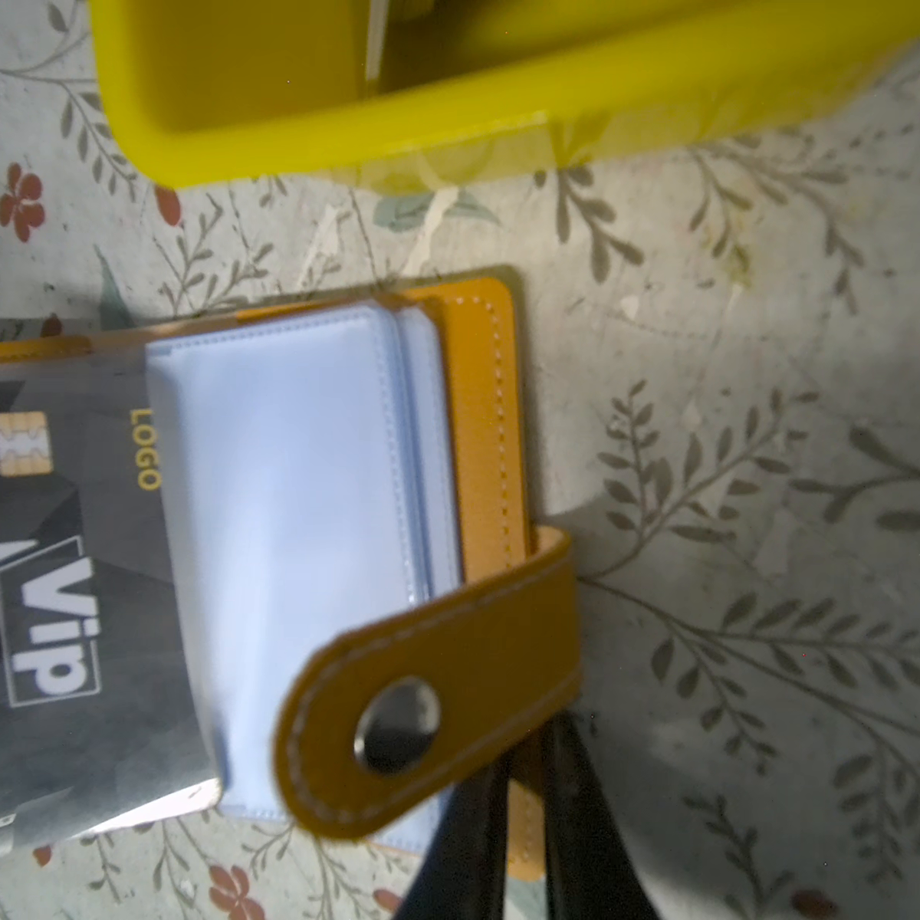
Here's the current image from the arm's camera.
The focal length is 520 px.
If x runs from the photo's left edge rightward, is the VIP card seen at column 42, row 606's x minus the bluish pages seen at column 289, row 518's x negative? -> yes
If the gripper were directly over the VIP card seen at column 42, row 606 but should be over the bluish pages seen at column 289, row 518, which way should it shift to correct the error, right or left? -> right
